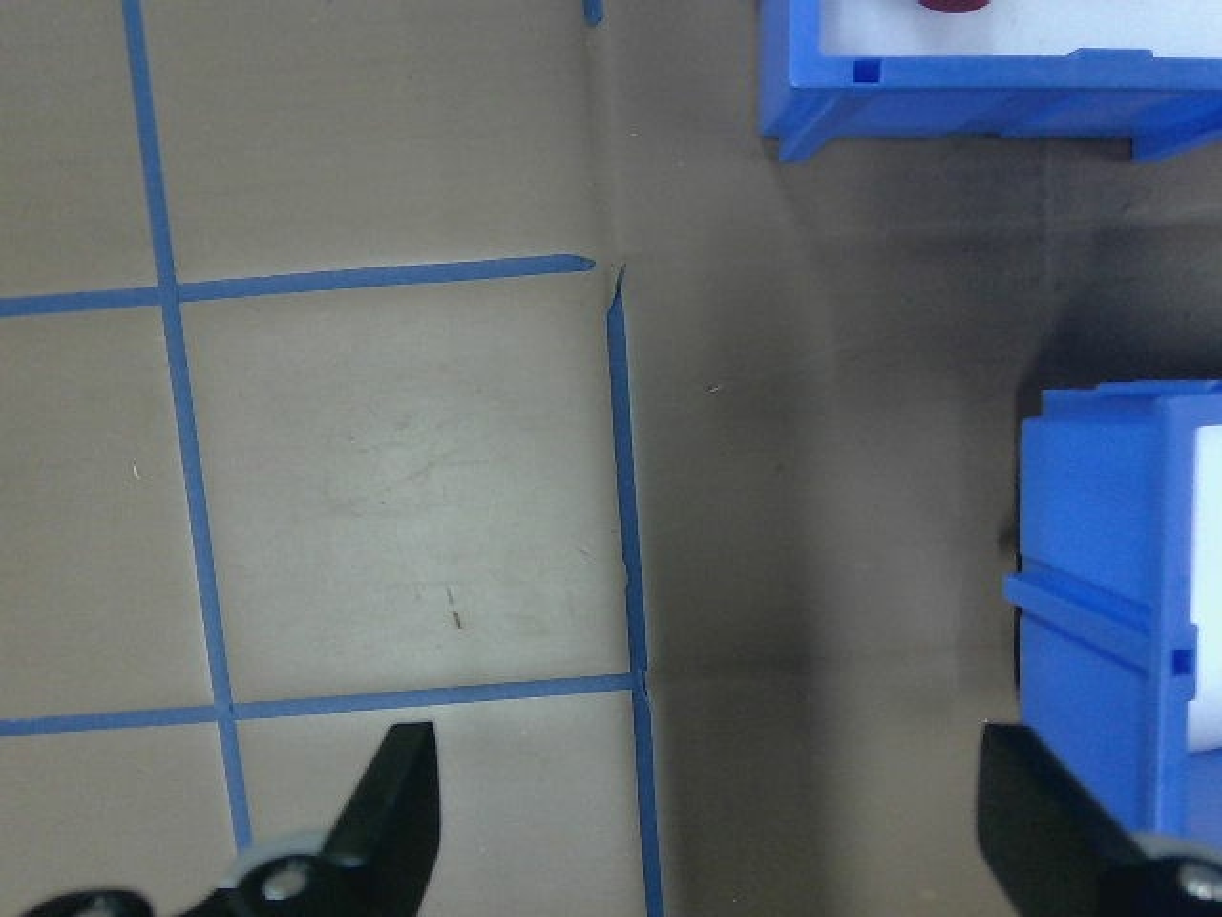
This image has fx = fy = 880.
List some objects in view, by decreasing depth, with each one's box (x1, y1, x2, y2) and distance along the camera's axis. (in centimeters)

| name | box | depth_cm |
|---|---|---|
| blue plastic bin | [1006, 382, 1222, 846] | 40.3 |
| blue plastic bin | [760, 0, 1222, 160] | 35.3 |

